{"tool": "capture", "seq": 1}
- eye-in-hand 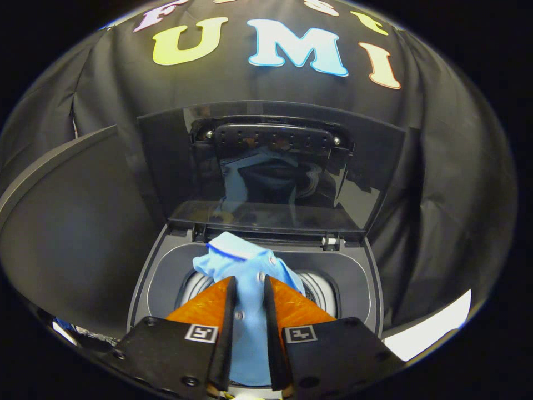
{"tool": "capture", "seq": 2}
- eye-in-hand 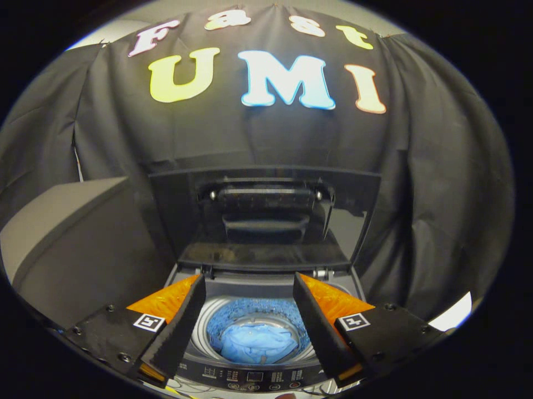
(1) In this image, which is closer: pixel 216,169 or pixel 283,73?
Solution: Pixel 216,169.
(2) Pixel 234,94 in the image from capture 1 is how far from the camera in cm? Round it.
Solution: 50 cm.
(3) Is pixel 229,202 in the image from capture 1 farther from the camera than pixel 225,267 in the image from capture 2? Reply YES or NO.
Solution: NO.
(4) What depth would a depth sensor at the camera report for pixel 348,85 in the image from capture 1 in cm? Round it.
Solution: 47 cm.
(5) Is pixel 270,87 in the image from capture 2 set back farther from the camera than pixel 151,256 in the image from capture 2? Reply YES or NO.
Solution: YES.
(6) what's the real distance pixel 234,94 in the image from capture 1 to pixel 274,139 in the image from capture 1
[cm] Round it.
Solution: 46 cm.
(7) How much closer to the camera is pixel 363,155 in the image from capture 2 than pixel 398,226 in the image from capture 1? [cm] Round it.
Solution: 11 cm.
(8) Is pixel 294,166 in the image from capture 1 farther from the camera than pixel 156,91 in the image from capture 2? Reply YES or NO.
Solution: NO.
